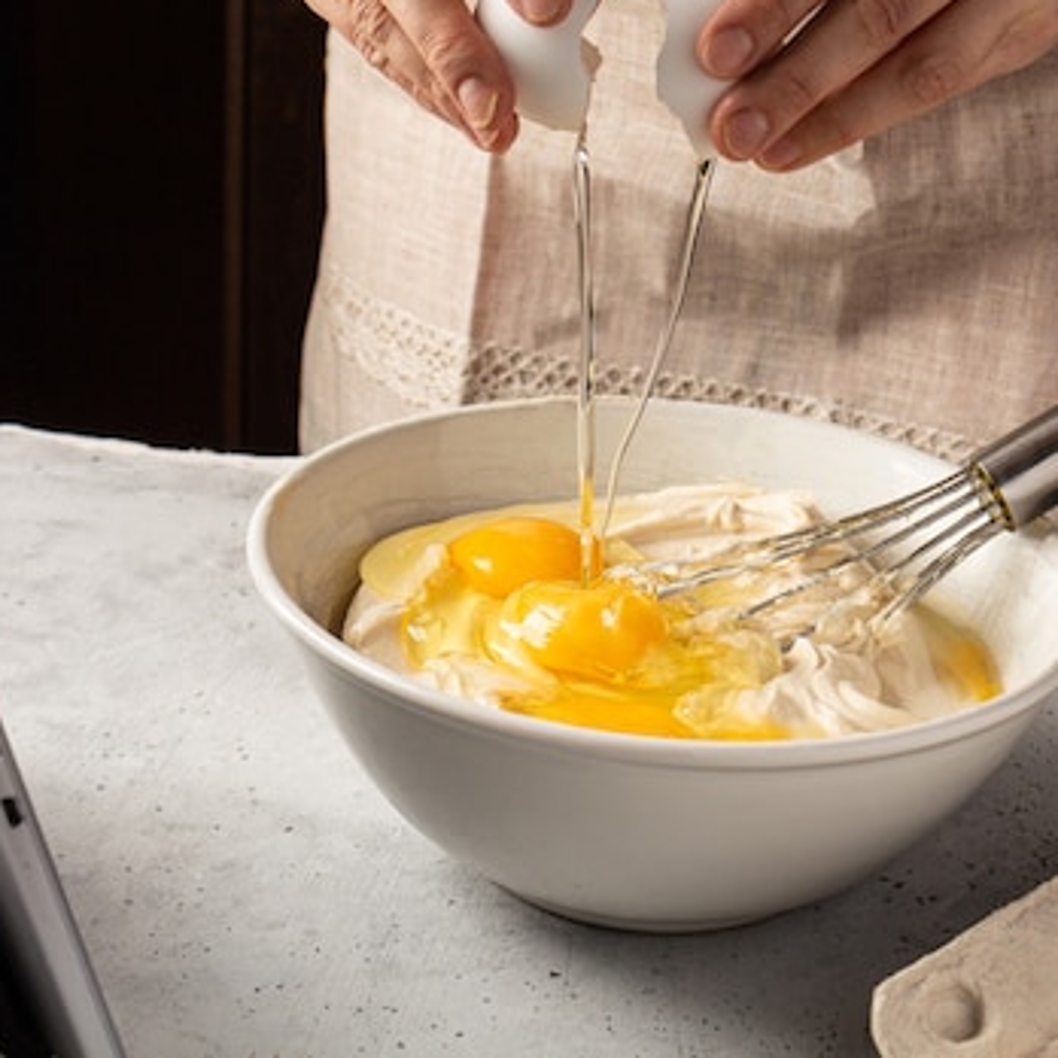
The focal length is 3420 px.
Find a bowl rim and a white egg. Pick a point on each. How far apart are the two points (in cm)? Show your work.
Bowl rim: at (630, 740), depth ≈ 90.1 cm
White egg: at (548, 50), depth ≈ 103.5 cm
Offset in the image plane ≈ 19.8 cm
Depth offset = 103.5 − 90.1 = 13.4 cm
Total distance = √(offset in the image plane² + depth offset²) = √(19.8² + 13.4²) = 23.9 cm
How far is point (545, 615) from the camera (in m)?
0.999
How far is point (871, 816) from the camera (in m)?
0.935
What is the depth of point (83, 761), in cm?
106.1
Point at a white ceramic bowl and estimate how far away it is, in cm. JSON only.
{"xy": [646, 785], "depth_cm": 90.7}
